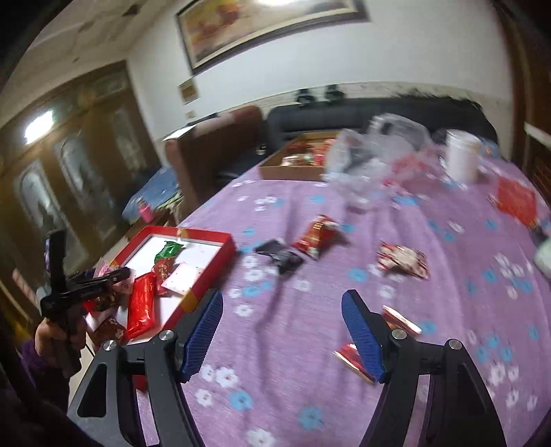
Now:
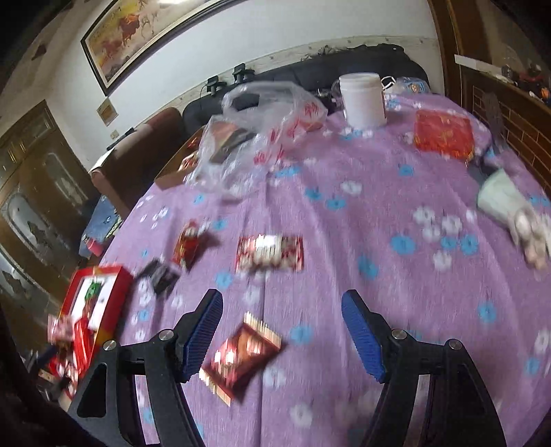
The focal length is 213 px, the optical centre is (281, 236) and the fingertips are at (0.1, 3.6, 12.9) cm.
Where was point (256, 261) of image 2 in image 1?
[396, 265]
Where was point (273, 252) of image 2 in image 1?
[411, 261]
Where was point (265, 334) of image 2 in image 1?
[409, 325]
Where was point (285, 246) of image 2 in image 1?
[418, 258]
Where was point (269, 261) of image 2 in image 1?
[407, 267]
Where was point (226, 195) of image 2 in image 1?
[355, 204]
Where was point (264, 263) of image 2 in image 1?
[403, 268]
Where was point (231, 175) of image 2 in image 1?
[364, 188]
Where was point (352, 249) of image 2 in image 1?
[461, 273]
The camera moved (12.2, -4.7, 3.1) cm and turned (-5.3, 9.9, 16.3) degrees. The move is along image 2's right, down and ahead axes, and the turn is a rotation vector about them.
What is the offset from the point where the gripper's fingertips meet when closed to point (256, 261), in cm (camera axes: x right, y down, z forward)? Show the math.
Same point in image 1: (396, 265)
Lens distortion: too large to triangulate
Depth: about 21.2 cm
Right of the camera = (x - centre x) * depth / focal length = (256 - 281) * 21.2 / 213 = -2.5 cm
Down from the camera = (y - centre y) * depth / focal length = (261 - 236) * 21.2 / 213 = 2.5 cm
Offset = (right, down, depth) - fingertips = (-2.5, 2.5, 21.2) - (0.1, 3.6, 12.9) = (-2.6, -1.1, 8.3) cm
Between the fingers? no
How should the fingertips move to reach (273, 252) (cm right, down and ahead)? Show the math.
Same point in image 1: (411, 261)
Lens distortion: too large to triangulate
Depth: about 21.1 cm
Right of the camera = (x - centre x) * depth / focal length = (273 - 281) * 21.1 / 213 = -0.8 cm
Down from the camera = (y - centre y) * depth / focal length = (252 - 236) * 21.1 / 213 = 1.6 cm
Offset = (right, down, depth) - fingertips = (-0.8, 1.6, 21.1) - (0.1, 3.6, 12.9) = (-0.9, -2.0, 8.2) cm
Between the fingers? no
